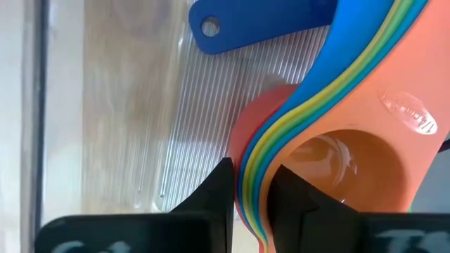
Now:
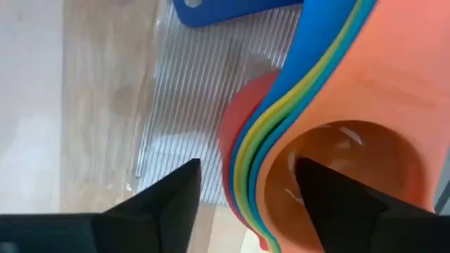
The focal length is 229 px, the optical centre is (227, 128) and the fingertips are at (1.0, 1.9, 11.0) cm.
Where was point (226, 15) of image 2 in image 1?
[244, 41]
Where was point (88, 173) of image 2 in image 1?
[107, 189]
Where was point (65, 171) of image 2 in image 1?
[87, 189]
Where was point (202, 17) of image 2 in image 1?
[220, 44]
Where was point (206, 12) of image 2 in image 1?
[224, 40]
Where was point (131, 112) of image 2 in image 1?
[146, 127]
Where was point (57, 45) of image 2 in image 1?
[78, 73]
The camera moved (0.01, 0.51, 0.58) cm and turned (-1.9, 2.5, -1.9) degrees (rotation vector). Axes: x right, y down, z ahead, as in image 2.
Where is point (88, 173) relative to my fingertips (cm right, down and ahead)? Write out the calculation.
Match in image 1: (107, 189)
Lens distortion: small
Without the rotation = (107, 189) rotated by (1.9, -2.5, 1.9) degrees = (93, 178)
Parallax in x = 93 - 88 = 5 px, too small to triangulate
Depth ~ 14.8 cm
Right of the camera = (x - centre x) * depth / focal length = (88 - 227) * 14.8 / 229 = -9.0 cm
Down from the camera = (y - centre y) * depth / focal length = (173 - 128) * 14.8 / 229 = 2.9 cm
From the fingertips = (right, down, depth) - fingertips = (-9.0, 2.9, 14.8) - (1.0, 1.9, 11.0) = (-10.0, 1.0, 3.8) cm
Between the fingers? no
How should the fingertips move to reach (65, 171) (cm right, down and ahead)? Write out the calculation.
Match in image 1: (87, 189)
Lens distortion: small
Without the rotation = (87, 189) rotated by (1.9, -2.5, 1.9) degrees = (72, 178)
Parallax in x = 72 - 65 = 7 px, too small to triangulate
Depth ~ 14.5 cm
Right of the camera ~ -10.4 cm
Down from the camera ~ 2.8 cm
From the fingertips = (right, down, depth) - fingertips = (-10.4, 2.8, 14.5) - (1.0, 1.9, 11.0) = (-11.4, 0.9, 3.5) cm
Between the fingers? no
